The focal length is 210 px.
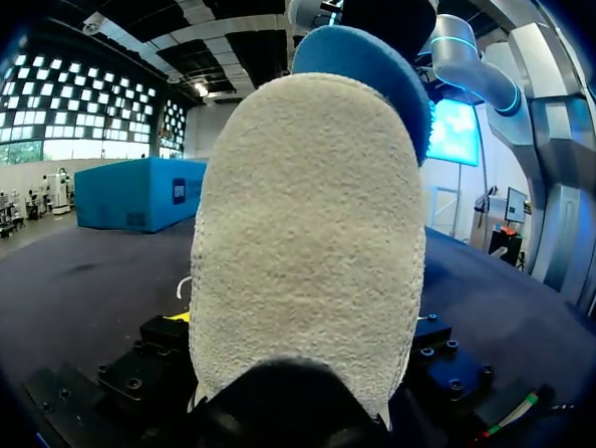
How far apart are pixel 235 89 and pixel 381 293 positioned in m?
6.79

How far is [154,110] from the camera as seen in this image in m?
4.29

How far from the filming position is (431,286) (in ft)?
0.64

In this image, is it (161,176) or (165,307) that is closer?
(165,307)

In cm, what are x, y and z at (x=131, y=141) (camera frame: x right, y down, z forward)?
(-424.4, -213.2, 389.1)

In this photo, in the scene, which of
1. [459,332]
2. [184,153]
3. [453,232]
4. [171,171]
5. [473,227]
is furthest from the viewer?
[184,153]

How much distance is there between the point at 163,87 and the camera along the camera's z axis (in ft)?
14.08

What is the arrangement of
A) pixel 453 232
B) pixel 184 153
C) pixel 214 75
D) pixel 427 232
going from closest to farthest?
1. pixel 427 232
2. pixel 453 232
3. pixel 214 75
4. pixel 184 153

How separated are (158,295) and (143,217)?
9.46 inches

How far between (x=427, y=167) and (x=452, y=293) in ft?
11.35

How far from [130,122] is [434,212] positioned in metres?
6.87

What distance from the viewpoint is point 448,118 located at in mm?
1451

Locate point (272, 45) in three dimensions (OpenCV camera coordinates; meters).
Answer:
(-0.581, -4.085, 3.571)

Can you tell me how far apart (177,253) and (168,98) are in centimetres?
671.0

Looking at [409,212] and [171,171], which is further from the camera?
[171,171]

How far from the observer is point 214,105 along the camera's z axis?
527.9 cm

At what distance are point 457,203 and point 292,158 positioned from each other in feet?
11.33

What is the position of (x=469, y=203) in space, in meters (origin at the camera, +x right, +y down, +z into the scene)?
(2.608, -0.320, 2.455)

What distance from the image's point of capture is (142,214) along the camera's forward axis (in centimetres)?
31.5

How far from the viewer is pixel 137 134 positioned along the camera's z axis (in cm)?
400.8

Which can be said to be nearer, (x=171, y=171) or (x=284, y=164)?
(x=284, y=164)

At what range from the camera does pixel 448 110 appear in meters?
1.43

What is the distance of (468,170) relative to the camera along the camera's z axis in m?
2.39
